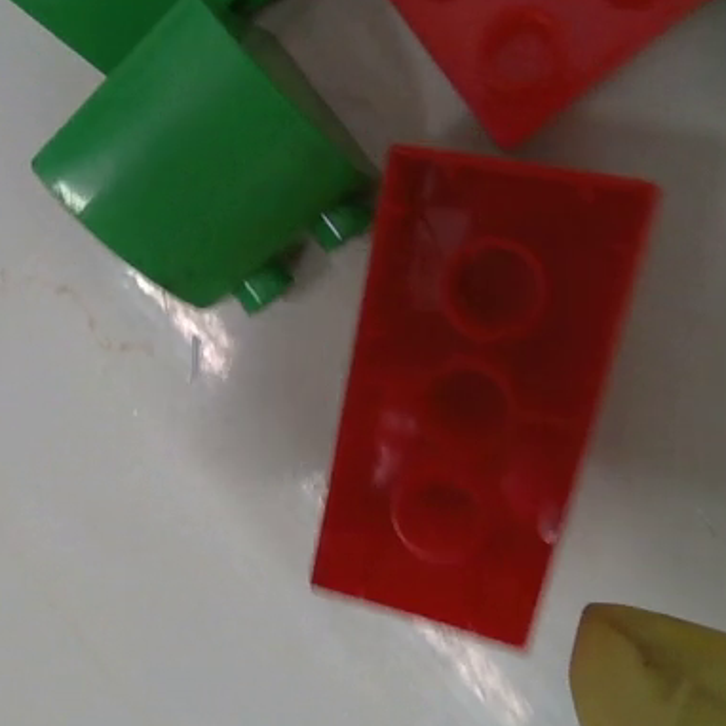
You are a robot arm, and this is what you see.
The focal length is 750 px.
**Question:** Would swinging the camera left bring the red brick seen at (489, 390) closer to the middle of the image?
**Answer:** no

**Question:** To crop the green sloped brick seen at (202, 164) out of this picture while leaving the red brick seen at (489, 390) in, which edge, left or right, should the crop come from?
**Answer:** left

